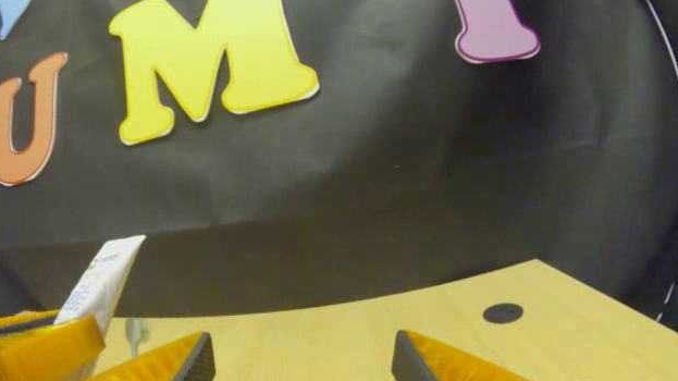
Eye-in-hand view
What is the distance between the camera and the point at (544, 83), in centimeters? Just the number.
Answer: 44.5
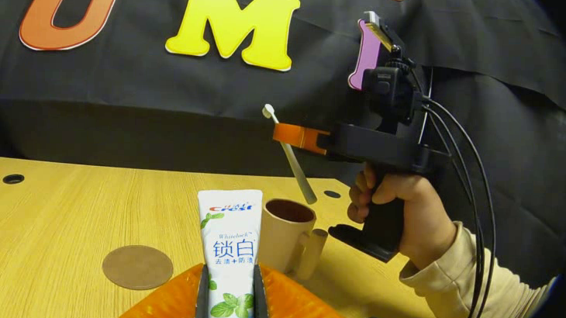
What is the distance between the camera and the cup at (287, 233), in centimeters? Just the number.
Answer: 27.9
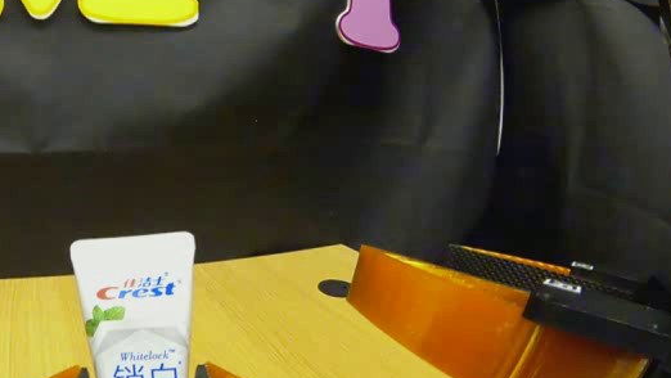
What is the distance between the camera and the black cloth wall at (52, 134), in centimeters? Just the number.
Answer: 35.7
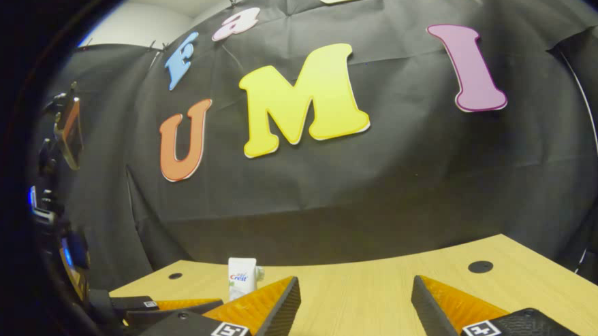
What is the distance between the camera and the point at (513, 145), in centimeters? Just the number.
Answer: 31.7
